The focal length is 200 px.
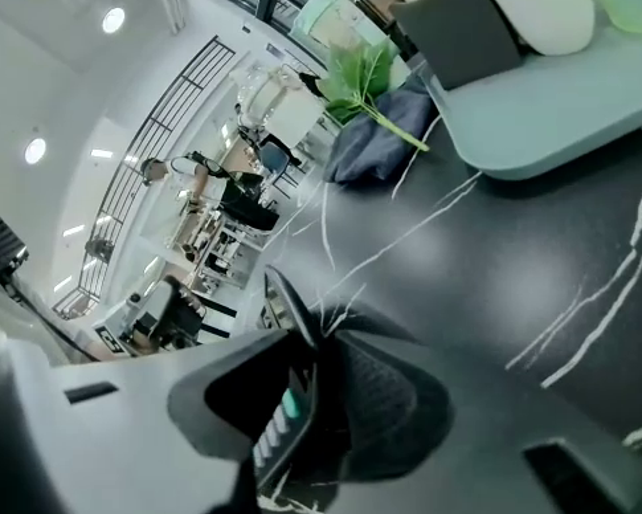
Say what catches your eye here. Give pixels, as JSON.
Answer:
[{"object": "calculator", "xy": [281, 421]}]

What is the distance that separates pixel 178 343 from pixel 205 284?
443.2cm

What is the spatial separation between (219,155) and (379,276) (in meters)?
5.676

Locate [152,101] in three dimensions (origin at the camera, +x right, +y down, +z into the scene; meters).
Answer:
(-3.748, -3.371, 2.796)

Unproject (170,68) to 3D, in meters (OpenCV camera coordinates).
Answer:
(-3.366, -4.127, 2.598)

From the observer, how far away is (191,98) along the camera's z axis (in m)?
3.137

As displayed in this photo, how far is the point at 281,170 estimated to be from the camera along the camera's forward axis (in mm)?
2706

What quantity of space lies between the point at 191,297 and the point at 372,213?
28.7cm

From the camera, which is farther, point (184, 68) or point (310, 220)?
point (184, 68)

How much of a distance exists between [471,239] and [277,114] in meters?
0.264

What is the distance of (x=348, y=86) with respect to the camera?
0.224 metres

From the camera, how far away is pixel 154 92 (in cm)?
270.9

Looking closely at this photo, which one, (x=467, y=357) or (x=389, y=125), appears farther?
(x=389, y=125)

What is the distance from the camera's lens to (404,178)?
0.156 m

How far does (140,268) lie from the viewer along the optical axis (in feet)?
12.589

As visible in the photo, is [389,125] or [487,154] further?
[389,125]

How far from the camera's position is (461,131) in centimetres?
10.7

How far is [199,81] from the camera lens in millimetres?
3018
